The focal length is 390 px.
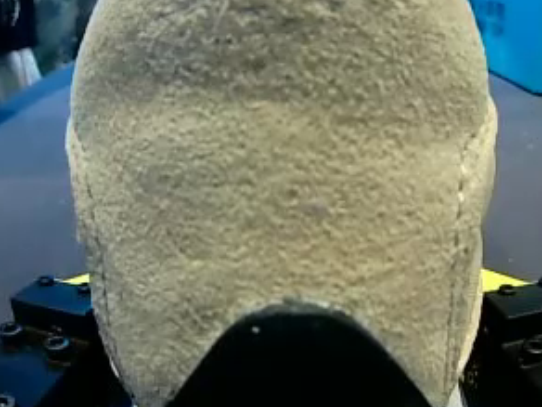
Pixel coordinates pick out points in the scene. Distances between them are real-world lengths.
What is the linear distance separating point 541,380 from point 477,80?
0.05 m

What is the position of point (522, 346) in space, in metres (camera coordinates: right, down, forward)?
(0.049, 0.032, 0.064)

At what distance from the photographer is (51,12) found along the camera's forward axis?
190.9 cm

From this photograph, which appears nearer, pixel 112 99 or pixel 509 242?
pixel 112 99

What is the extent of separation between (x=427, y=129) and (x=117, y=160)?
0.148ft

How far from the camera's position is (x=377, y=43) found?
0.154 ft

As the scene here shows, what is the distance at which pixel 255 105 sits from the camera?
49 mm

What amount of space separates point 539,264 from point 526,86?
302mm

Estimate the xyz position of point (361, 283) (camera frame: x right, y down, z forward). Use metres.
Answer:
(0.012, 0.011, 0.052)

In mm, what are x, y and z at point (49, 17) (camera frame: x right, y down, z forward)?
(-1399, -1051, 1923)

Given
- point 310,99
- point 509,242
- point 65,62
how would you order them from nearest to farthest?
point 310,99 < point 509,242 < point 65,62

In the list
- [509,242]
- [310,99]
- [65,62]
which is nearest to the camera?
[310,99]

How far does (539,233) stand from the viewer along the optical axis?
0.526 ft

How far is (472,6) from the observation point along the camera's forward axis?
0.43 m

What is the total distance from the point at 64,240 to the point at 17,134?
203 mm

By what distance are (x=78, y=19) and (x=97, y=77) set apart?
2434 mm

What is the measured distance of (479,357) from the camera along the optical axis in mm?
77

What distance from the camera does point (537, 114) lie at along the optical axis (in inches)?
11.41

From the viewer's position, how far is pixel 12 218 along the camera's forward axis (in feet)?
0.64

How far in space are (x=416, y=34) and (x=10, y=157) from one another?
32.3 cm

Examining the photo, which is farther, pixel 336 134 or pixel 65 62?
pixel 65 62

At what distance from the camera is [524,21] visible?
1.064 ft

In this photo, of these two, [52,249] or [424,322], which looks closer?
[424,322]
